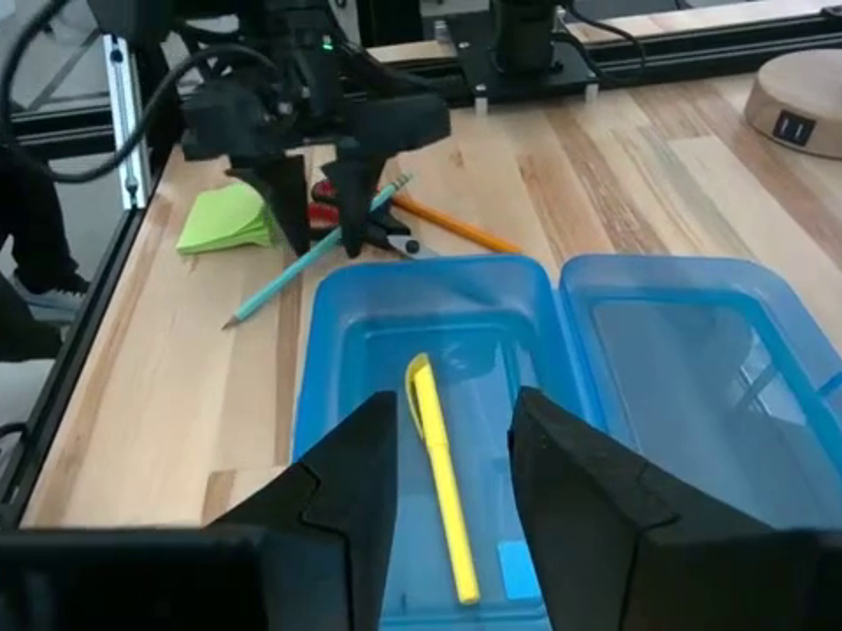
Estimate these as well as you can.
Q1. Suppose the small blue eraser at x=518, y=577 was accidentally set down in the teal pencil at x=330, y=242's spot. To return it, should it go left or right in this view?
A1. right

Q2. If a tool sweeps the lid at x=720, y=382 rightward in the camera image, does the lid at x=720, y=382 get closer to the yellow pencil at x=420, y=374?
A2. no

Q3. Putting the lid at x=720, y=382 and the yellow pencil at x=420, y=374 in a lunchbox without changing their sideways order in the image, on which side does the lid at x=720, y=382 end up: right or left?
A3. right

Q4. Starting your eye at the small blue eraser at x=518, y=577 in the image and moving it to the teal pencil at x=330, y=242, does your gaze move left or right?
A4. left

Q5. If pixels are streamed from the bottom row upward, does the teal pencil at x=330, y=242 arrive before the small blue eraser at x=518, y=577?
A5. no

